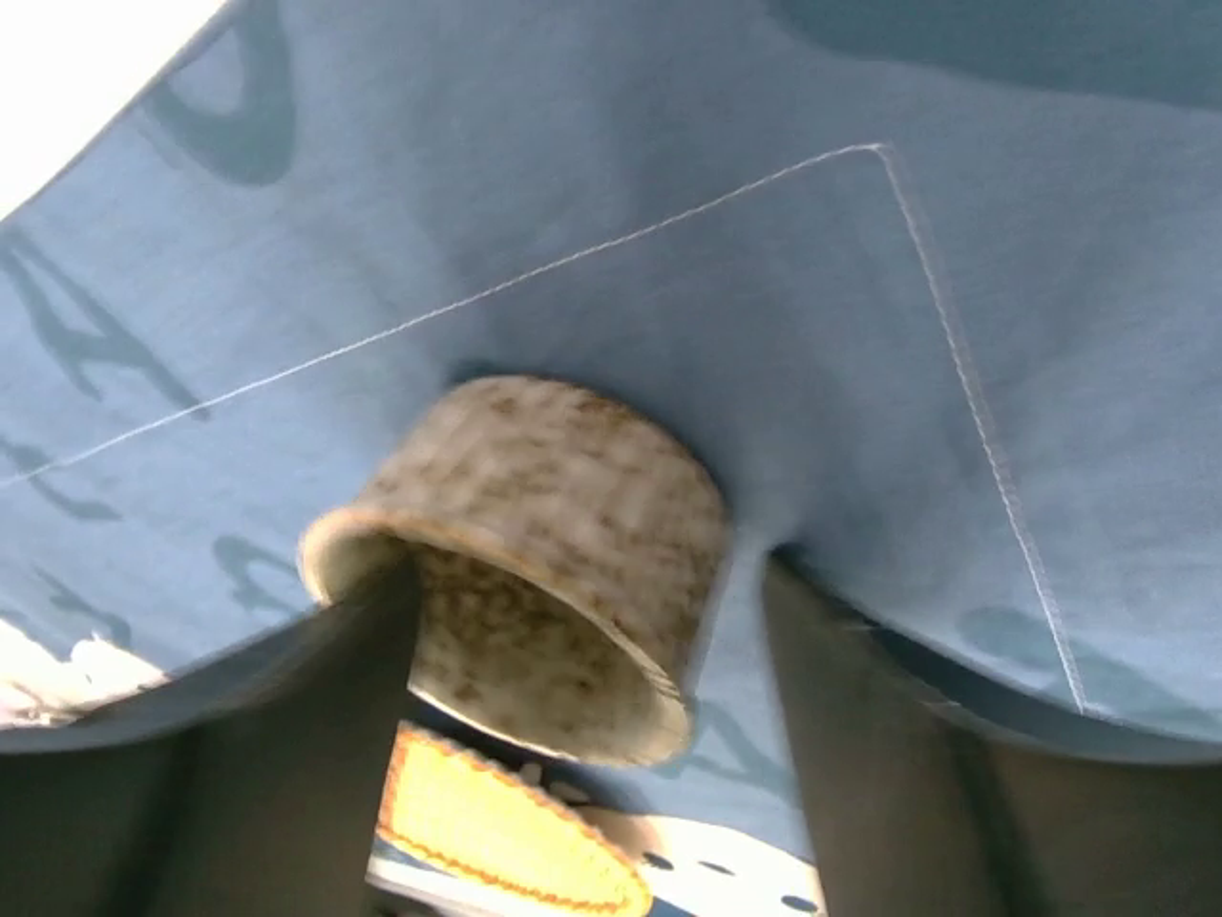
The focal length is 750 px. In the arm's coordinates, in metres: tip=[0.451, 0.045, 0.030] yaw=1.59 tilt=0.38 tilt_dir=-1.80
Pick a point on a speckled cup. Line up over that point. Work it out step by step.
Speckled cup: at (526, 554)
Going straight down, the gripper lands at: (608, 534)
Gap right in the image ~ 0.002 m
Gap up in the image ~ 0.037 m (as if seen from straight overhead; perspective puts the point's pixel below the landing spot)
Image right, in the arm's axes = (cos(yaw), sin(yaw)) = (cos(1.59), sin(1.59)) = (-0.019, 1.000)
Image up, in the arm's axes = (-sin(yaw), cos(yaw)) = (-1.000, -0.019)
Move = gap right * image right + gap up * image up = 0.002 * (-0.019, 1.000) + 0.037 * (-1.000, -0.019) = (-0.037, 0.001) m
Goal = tip + move = (0.451, 0.045) + (-0.037, 0.001) = (0.414, 0.046) m
Length of the move = sqrt((-0.037)**2 + 0.001**2) = 0.037 m
Lined up before the move (within 0.02 m)? 0.037 >= 0.02, so no
